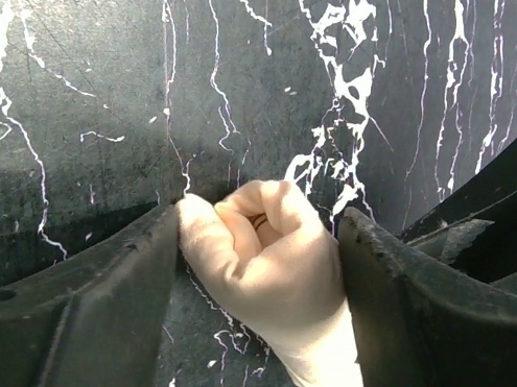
Prompt: How far would the fingers have to move in a straight line to touch the tan cloth at column 262, row 261? (Unit: cm)
Response: 2.0cm

